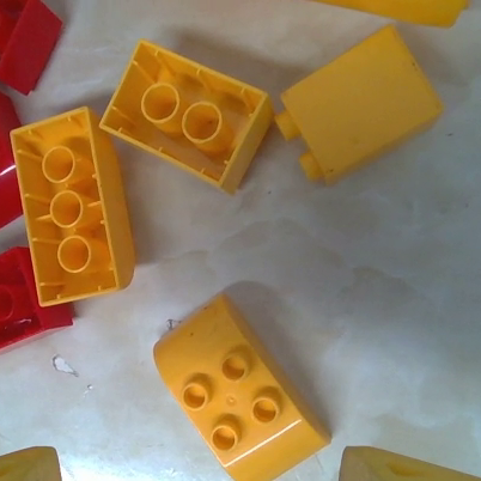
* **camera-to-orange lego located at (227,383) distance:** 6 in.
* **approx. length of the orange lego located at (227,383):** 2 in.
